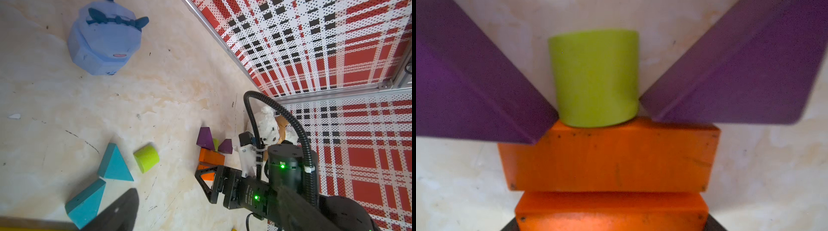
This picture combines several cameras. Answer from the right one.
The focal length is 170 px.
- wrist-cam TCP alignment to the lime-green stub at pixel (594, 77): left: 0.4 cm and up: 7.6 cm
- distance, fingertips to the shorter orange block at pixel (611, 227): 1.8 cm
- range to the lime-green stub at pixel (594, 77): 5.9 cm
